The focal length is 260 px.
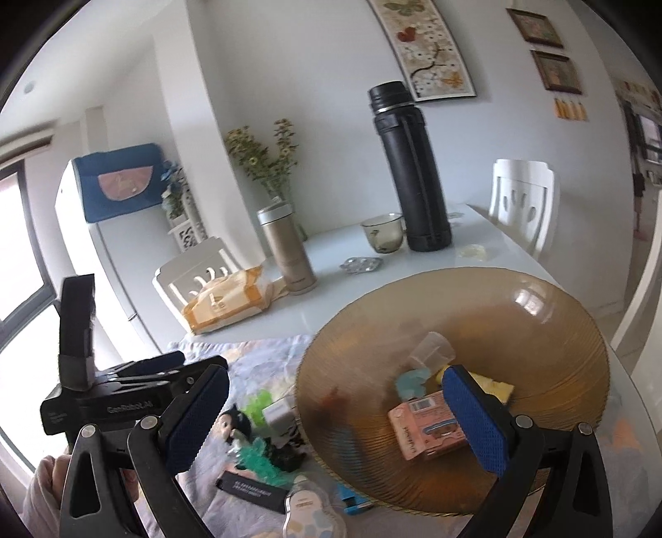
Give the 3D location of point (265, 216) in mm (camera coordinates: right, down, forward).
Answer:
(-139, -159, 495)

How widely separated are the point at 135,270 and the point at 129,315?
212mm

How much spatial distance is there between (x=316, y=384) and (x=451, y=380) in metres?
0.151

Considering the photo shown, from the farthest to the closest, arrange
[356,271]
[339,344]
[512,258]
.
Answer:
[356,271] > [512,258] > [339,344]

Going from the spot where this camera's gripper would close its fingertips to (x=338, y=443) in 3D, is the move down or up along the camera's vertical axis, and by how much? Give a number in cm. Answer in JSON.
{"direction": "down", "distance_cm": 7.9}

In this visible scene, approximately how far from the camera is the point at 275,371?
341 millimetres

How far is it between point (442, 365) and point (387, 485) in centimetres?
14.1

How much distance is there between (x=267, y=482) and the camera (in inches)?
7.17

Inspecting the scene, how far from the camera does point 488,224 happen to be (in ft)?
1.983

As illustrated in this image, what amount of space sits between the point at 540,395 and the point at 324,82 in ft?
3.657

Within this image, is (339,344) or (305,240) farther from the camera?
(305,240)

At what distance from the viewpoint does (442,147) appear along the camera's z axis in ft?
2.624

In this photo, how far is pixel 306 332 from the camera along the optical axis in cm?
41.2

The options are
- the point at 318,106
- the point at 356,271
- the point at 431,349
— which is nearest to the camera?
the point at 431,349

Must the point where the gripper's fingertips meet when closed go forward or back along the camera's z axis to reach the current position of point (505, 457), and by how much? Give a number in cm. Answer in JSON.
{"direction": "back", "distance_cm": 7.8}

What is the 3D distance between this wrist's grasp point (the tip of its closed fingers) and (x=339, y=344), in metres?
0.143

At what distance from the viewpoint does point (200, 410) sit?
0.258 feet

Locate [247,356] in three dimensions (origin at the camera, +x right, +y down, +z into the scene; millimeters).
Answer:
(-141, 103, 394)

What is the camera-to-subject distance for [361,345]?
28.4cm

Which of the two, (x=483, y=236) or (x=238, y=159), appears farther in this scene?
(x=238, y=159)

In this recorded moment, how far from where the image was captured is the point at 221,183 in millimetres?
866

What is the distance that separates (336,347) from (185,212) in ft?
3.487

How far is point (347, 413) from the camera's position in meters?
0.219

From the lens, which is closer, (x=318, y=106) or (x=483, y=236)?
(x=483, y=236)

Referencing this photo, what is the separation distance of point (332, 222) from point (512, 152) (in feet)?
2.762

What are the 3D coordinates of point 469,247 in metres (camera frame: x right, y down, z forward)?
(0.291, -0.099, 0.485)

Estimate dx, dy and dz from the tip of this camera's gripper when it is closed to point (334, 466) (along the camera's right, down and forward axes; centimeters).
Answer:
(0.0, 7.4, 0.8)
